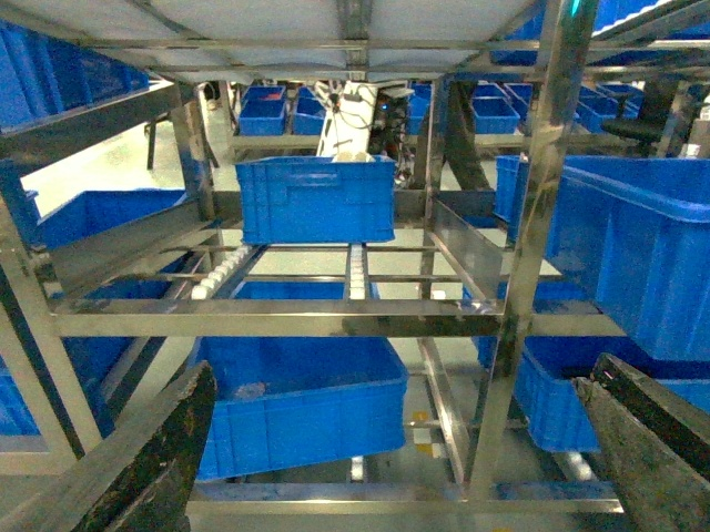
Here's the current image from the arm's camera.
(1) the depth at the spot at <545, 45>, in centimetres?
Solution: ~47.2 centimetres
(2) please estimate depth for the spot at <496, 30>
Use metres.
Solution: ~0.625 metres
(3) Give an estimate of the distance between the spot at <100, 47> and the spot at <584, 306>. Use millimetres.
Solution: ~825 millimetres
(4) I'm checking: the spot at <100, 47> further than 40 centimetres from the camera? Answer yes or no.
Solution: yes
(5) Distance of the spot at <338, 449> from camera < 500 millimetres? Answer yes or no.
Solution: no
